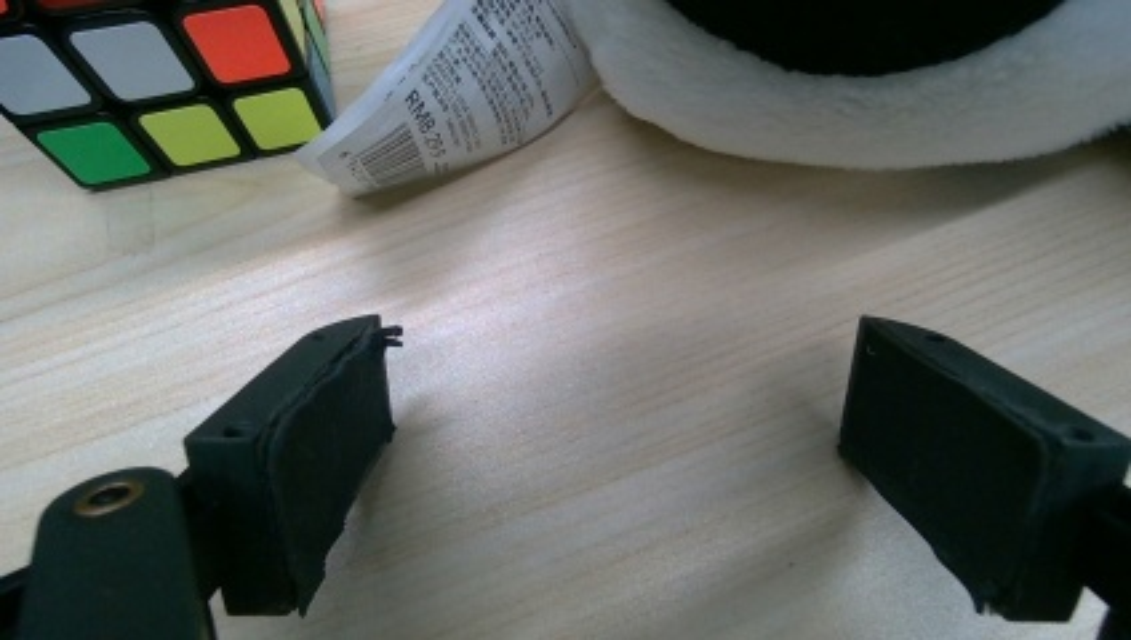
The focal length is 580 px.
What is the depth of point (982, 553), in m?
0.066
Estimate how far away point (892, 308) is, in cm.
11.8
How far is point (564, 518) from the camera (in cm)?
9.9
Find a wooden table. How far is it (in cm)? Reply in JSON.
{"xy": [601, 332], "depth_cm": 11.5}
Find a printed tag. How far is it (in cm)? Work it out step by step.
Pixel: (454, 86)
Edge pixels: (404, 54), (502, 153)
Apparent span = √((502 - 404)² + (153 - 54)²) = 139 px
True span ≈ 2.9 cm
Depth = focal length · true span / apparent span = 580 · 2.9 / 139 = 12.1 cm
